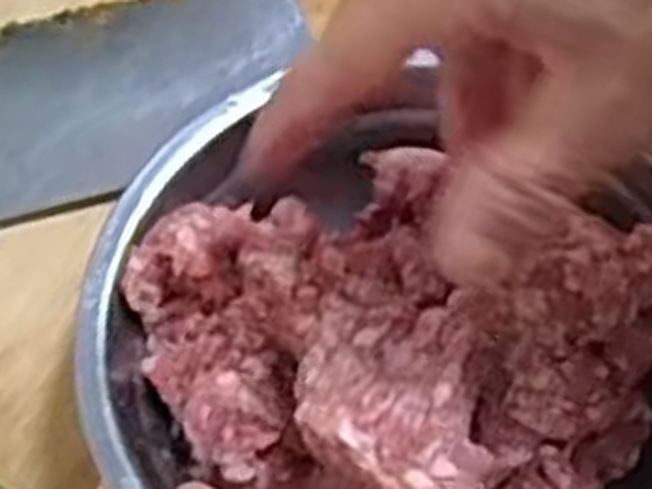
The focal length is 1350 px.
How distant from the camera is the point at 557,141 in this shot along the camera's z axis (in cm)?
28.3

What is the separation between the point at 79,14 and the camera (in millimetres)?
490

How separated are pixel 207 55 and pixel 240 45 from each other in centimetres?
1.2

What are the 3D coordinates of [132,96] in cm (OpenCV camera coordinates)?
(-6.6, -5.0, 46.7)

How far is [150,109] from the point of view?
46.3cm

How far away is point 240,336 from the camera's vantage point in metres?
0.371

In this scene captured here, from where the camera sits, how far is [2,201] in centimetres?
45.2

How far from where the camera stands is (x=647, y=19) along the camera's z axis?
0.850ft

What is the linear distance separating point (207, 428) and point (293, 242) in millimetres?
56

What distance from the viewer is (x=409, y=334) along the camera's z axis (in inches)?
13.79

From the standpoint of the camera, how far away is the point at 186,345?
37.8 cm

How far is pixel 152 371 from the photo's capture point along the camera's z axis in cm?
37.7

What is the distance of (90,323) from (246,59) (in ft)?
0.460

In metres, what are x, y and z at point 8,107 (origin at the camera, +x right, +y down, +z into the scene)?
(-0.109, -0.047, 0.469)

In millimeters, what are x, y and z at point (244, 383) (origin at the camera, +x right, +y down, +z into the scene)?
(-22, 38, 368)
